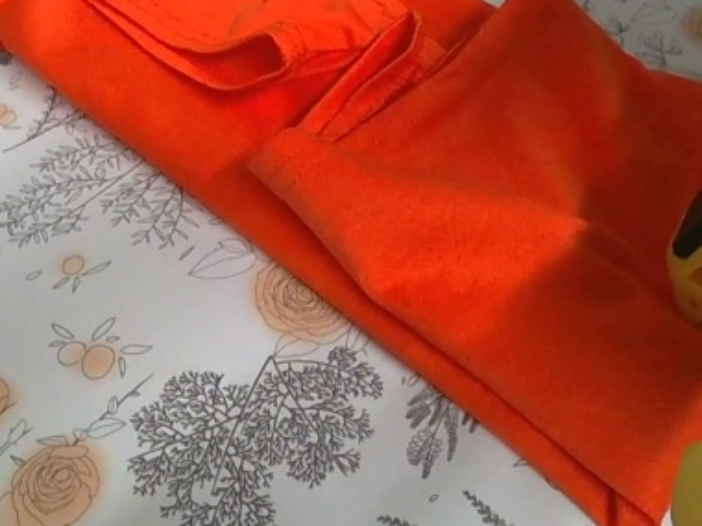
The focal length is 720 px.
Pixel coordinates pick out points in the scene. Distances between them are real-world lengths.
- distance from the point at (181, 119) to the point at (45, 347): 10.9 centimeters
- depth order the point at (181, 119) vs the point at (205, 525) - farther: the point at (181, 119)
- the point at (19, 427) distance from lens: 23.0 centimeters
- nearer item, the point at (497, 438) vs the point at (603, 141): the point at (497, 438)
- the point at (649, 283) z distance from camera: 26.4 centimeters
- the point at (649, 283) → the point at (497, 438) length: 8.0 centimeters
